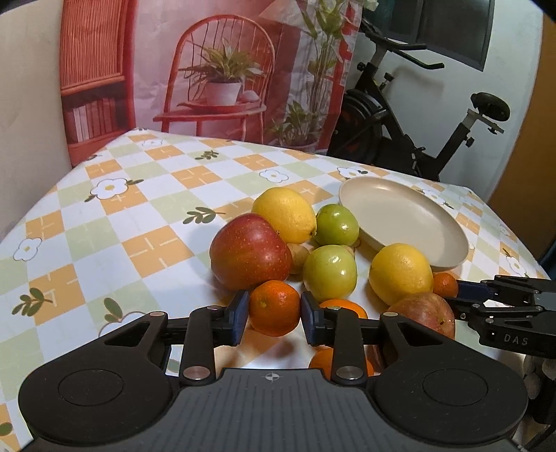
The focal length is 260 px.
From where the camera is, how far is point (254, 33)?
0.701m

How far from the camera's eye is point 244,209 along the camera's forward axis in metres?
0.304

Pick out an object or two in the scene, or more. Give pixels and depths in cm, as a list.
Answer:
- red apple [250,251]: 17.7 cm
- mandarin [274,307]: 14.3 cm
- exercise bike [395,125]: 115.1 cm

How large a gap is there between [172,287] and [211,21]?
80.5cm

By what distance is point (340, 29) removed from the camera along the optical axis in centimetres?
90.4

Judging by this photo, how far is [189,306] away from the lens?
7.53 inches

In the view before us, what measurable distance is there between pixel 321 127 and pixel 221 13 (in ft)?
2.560

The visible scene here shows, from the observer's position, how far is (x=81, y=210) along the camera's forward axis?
253 millimetres

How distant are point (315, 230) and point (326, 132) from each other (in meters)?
1.213

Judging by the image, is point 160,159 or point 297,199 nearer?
point 297,199

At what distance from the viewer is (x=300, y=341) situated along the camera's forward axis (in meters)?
0.182

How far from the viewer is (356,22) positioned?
3.006ft

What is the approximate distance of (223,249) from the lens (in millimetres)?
180

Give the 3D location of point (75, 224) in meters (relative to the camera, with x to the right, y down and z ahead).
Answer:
(-0.224, -0.012, 0.234)

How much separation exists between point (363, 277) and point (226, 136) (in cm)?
82.5

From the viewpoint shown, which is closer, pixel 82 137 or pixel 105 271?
pixel 105 271

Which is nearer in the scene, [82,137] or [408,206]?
[408,206]

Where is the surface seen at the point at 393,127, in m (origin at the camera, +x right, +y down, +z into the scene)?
(0.620, -0.556, 1.163)
